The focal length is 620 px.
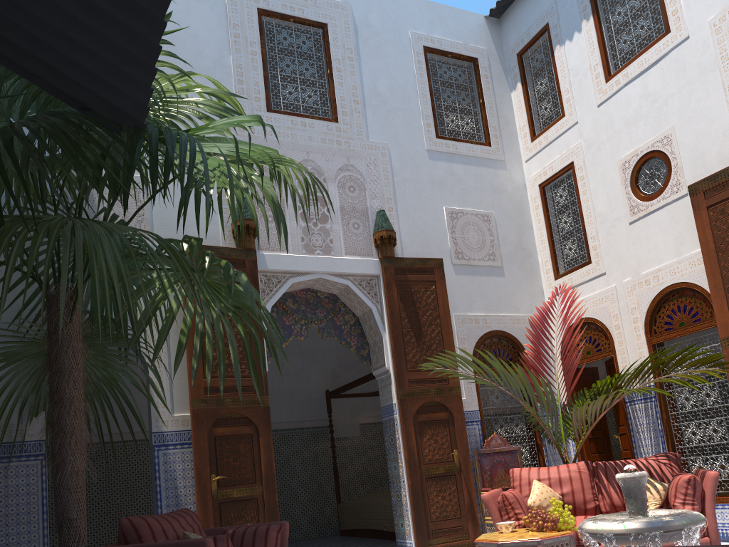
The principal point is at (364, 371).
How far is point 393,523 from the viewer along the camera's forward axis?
6.11 metres

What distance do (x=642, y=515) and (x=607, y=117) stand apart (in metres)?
4.25

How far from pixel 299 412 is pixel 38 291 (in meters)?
4.03

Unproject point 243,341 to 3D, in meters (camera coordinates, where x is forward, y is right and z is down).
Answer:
(3.69, -0.72, -0.18)

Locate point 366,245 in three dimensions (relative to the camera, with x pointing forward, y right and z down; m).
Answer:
(5.28, 0.02, -1.07)

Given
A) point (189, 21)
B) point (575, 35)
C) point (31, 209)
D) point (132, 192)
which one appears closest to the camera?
point (31, 209)

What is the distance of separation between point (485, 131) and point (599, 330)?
230 cm

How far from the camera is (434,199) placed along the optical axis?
5.69 metres

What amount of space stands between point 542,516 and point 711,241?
238cm

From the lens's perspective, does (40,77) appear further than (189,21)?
No

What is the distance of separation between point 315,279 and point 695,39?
130 inches

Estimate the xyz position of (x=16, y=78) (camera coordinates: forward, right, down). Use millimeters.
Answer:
(2894, -1614, -1361)

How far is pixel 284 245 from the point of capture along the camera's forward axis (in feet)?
16.3

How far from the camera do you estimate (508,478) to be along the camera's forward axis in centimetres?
531

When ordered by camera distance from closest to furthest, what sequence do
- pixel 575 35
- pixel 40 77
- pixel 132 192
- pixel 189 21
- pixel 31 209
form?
pixel 31 209 < pixel 40 77 < pixel 132 192 < pixel 189 21 < pixel 575 35

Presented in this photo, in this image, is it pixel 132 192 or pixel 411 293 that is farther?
pixel 411 293

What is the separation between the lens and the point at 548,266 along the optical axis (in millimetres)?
5957

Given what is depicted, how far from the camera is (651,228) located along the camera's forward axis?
4.92 m

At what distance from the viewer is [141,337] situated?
3.72m

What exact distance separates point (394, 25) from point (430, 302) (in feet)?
9.06

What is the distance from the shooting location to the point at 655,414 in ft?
16.2

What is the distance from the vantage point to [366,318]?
532cm

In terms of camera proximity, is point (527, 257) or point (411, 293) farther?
point (527, 257)
